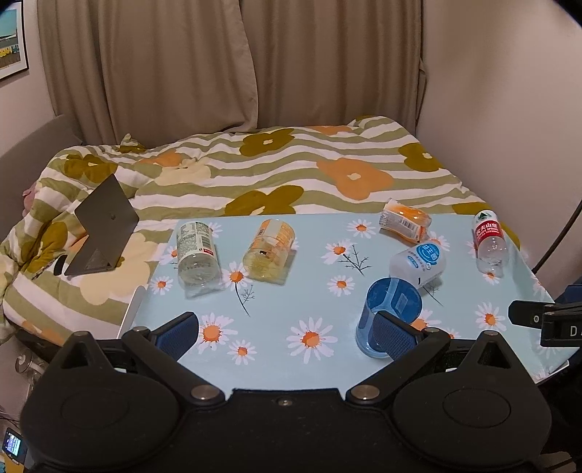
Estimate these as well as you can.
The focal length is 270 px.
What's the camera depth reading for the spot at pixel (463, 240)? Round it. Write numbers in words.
forty-six centimetres
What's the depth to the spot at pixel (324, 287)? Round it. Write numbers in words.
forty centimetres
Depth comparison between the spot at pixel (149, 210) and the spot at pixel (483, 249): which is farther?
the spot at pixel (149, 210)
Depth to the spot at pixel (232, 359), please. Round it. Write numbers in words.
thirty-two centimetres
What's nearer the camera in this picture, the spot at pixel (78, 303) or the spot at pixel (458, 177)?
the spot at pixel (78, 303)
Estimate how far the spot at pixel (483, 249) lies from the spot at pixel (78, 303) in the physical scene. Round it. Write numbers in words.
one hundred centimetres
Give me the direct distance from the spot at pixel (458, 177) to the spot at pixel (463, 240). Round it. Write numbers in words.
eighty-seven centimetres
